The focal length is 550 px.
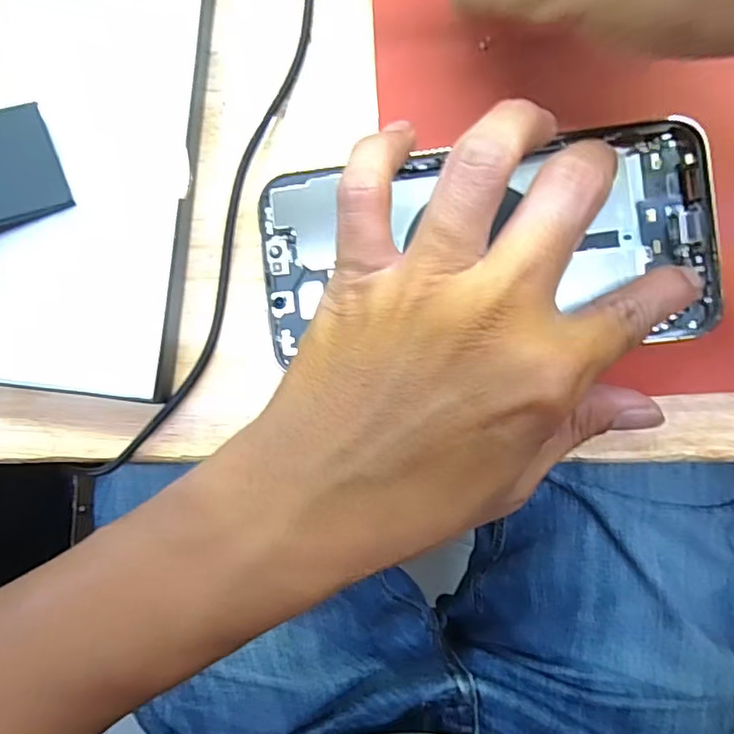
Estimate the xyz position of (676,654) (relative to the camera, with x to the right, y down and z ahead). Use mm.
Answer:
(175, 163, 318)

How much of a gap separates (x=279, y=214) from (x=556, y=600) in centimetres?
29.7

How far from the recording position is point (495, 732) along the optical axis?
1.158 ft

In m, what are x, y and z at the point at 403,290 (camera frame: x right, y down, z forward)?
(0.010, -0.021, 0.153)

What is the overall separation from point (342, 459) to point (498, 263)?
67mm

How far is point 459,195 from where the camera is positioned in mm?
145

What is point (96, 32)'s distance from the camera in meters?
0.23

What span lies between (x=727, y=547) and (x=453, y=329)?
283mm

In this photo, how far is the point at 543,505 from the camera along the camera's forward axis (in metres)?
0.37

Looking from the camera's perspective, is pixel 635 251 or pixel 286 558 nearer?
pixel 286 558

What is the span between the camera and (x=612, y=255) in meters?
0.20

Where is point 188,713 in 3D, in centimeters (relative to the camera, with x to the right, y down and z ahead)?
(-11.3, 22.0, 33.9)

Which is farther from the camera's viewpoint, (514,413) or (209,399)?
(209,399)

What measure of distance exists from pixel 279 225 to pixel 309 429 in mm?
91

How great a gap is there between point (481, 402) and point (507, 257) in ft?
0.13

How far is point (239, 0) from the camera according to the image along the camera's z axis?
22.1 cm

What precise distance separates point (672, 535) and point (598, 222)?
0.686ft

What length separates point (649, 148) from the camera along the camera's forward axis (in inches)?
7.93

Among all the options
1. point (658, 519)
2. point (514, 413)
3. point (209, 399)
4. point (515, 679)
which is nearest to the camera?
point (514, 413)

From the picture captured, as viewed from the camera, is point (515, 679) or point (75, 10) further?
point (515, 679)

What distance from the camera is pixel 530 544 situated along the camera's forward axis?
377 mm

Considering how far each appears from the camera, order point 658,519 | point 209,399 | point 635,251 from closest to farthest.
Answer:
point 635,251
point 209,399
point 658,519

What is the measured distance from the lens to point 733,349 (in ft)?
0.66
